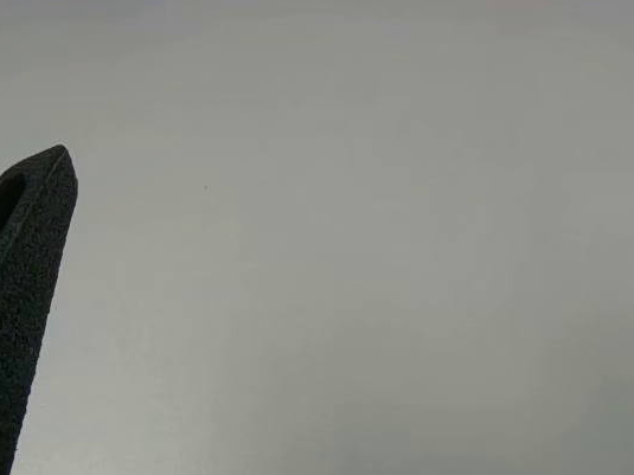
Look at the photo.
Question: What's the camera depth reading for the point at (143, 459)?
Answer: Approximately 24 cm

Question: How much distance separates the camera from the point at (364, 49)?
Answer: Approximately 40 cm

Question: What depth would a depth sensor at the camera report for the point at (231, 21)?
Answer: Approximately 43 cm

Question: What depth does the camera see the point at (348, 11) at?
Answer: Approximately 43 cm

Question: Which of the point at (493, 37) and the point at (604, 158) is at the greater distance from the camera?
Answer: The point at (493, 37)

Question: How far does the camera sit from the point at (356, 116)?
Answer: Approximately 36 cm

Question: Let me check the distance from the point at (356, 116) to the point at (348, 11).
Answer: Approximately 10 cm

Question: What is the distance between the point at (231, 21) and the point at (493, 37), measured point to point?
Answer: Approximately 15 cm

